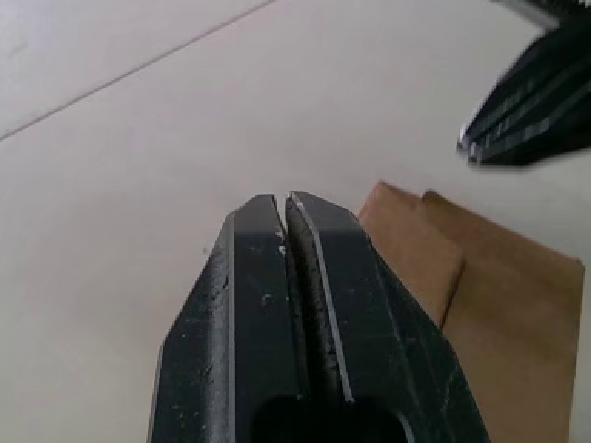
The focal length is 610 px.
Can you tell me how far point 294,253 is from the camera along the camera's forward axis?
78 millimetres

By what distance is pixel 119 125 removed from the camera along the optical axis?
0.29 m

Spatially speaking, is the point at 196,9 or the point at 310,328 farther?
the point at 196,9

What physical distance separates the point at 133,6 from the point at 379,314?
1.142 ft

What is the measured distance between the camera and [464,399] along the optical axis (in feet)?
0.21

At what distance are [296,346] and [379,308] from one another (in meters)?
0.01

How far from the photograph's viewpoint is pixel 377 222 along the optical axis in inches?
6.70

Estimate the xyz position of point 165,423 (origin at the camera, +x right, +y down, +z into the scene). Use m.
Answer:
(-0.012, 0.019, 0.059)

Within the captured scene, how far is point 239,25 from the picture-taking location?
37.5 cm

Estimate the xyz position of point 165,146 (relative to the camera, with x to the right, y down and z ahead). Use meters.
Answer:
(-0.062, -0.035, 0.283)

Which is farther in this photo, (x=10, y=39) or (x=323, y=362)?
(x=10, y=39)

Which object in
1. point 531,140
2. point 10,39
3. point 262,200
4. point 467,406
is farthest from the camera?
point 10,39

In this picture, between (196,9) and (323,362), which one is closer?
(323,362)

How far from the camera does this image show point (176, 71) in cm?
32.7

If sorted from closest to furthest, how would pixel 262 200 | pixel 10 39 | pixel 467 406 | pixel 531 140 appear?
pixel 467 406 → pixel 262 200 → pixel 531 140 → pixel 10 39

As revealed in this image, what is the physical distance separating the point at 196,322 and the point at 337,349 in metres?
0.02

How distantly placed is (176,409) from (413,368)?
24mm

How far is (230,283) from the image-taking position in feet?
0.23

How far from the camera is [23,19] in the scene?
32.9 centimetres

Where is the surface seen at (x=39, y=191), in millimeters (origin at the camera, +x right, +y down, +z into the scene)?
(-109, -12, 248)

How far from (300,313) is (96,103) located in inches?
10.03

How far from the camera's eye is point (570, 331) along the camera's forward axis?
6.48 inches
